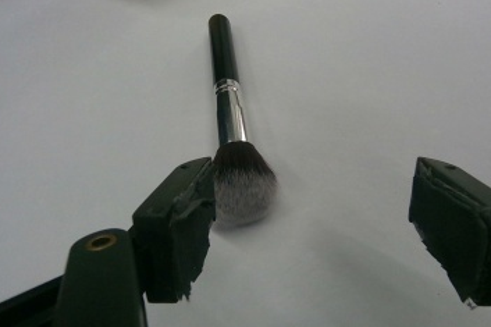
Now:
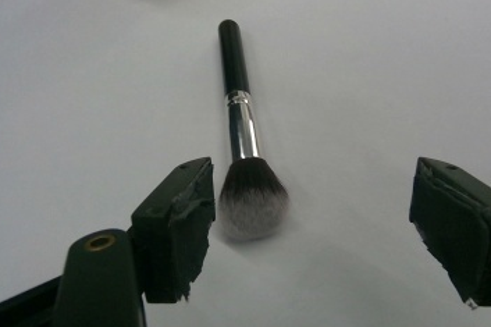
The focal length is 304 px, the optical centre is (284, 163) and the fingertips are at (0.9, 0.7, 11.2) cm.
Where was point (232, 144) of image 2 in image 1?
[219, 130]
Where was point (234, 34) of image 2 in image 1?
[224, 27]
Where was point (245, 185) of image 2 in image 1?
[229, 167]
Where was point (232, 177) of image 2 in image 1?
[218, 160]
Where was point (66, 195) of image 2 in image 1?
[59, 192]
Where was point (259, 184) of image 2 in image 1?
[244, 165]
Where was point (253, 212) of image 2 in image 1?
[238, 193]
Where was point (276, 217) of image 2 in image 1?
[263, 199]
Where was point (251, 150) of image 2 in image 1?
[238, 135]
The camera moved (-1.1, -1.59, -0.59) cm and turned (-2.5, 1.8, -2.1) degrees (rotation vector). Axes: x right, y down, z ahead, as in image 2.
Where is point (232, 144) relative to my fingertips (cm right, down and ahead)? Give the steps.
In image 1: (219, 130)
Lens distortion: small
With the camera's turn undone = (219, 130) rotated by (2.5, -1.8, 2.1) degrees = (210, 114)
Parallax in y = 114 - 144 = -30 px
Pixels from centre = 114 - 163 = -49 px
Depth = (focal length * move down - pixels from centre * move ahead) / parallax = (304 * (-1.59) - (-49) * (-0.59)) / (-30) = (-483.36 - 28.91) / (-30) = -512.27 / (-30) = 17.1 cm
Right of the camera = (x - centre x) * depth / focal length = (232 - 284) * 17.1 / 304 = -2.9 cm
Down from the camera = (y - centre y) * depth / focal length = (144 - 163) * 17.1 / 304 = -1.1 cm
From the fingertips = (right, down, depth) - fingertips = (-2.9, -1.1, 17.1) - (0.9, 0.7, 11.2) = (-3.8, -1.8, 5.9) cm
Between the fingers? no
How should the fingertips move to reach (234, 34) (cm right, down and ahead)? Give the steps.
In image 1: (224, 27)
Lens distortion: small
With the camera's turn undone = (224, 27) rotated by (2.5, -1.8, 2.1) degrees = (218, 7)
Parallax in y = 7 - 34 = -27 px
Pixels from centre = 7 - 163 = -156 px
Depth = (focal length * move down - pixels from centre * move ahead) / parallax = (304 * (-1.59) - (-156) * (-0.59)) / (-27) = (-483.36 - 92.04) / (-27) = -575.4 / (-27) = 21.3 cm
Right of the camera ≈ -3.5 cm
Down from the camera ≈ -9.2 cm
From the fingertips = (right, down, depth) - fingertips = (-3.5, -9.2, 21.3) - (0.9, 0.7, 11.2) = (-4.4, -9.9, 10.1) cm
Between the fingers? no
